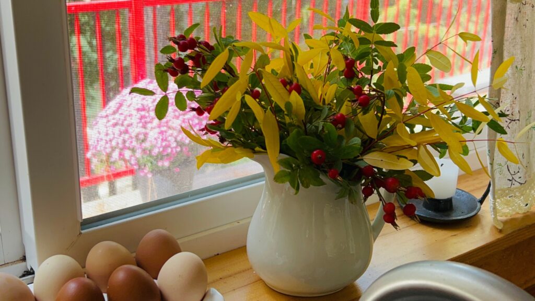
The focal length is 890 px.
Of the white ceramic pitcher and the black metal candle holder, the one farther from the camera is the black metal candle holder.
Width-wise, the white ceramic pitcher comes in at 12 centimetres.
Checking the brown egg at x=132, y=285 against the white pillar candle, the farther from the camera turns out to be the white pillar candle.
